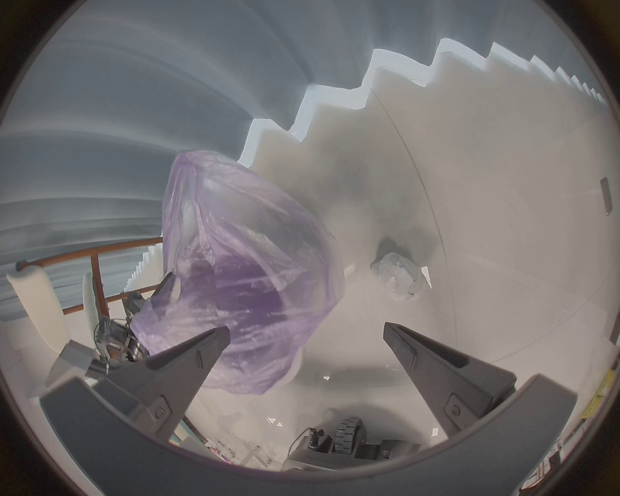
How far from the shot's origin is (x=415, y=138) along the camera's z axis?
252mm

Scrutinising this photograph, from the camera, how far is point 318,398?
1.433ft

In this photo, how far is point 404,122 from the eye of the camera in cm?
25.3

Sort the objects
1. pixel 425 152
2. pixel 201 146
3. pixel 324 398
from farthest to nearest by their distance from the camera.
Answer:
1. pixel 324 398
2. pixel 201 146
3. pixel 425 152

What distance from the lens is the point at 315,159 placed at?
1.135ft

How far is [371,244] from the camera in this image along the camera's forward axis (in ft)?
1.062

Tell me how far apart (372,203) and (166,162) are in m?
0.557

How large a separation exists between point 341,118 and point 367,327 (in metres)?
0.472

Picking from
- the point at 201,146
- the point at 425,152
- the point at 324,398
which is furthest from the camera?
the point at 324,398

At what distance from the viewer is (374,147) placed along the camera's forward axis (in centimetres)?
28.9

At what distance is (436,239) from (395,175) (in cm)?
14.3

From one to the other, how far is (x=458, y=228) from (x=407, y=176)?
5.44 inches

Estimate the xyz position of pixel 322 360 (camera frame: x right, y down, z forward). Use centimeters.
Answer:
(3.7, 31.2, 41.1)

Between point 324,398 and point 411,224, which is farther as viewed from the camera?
point 324,398

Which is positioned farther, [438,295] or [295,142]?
[295,142]

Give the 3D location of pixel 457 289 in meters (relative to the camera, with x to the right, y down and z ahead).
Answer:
(0.295, 0.081, 0.259)

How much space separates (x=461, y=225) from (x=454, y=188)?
7.0 cm

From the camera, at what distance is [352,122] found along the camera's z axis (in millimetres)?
297

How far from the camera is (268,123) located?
381 millimetres

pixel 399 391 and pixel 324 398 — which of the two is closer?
pixel 399 391

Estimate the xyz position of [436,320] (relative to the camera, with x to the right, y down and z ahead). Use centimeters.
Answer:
(26.9, 15.2, 28.3)

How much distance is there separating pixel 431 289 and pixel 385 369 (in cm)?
23.3

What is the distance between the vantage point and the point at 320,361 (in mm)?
415
